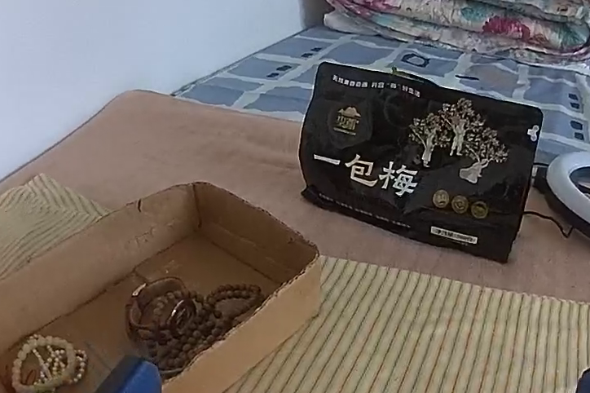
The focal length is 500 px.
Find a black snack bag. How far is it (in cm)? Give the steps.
Location: (416, 160)
Edge pixels: (301, 130), (529, 187)
Apparent size = √((529 - 301)² + (187 - 130)²) = 235 px
True size ≈ 23.7 cm
Depth = focal length × true size / apparent size = 500 × 23.7 / 235 = 50.4 cm
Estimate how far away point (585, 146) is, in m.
0.774
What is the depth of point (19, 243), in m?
0.430
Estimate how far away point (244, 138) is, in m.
0.660
